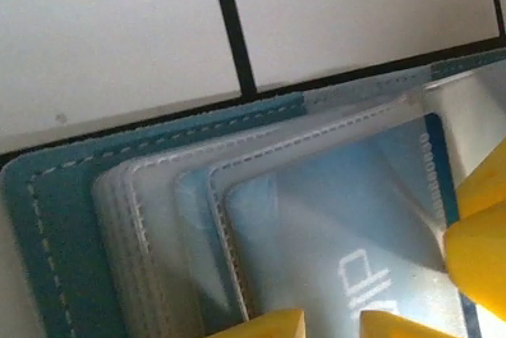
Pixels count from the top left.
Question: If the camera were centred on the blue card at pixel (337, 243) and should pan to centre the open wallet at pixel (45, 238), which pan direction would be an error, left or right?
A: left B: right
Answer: B: right

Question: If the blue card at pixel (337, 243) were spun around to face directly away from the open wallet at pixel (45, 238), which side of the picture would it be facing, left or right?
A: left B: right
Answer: B: right

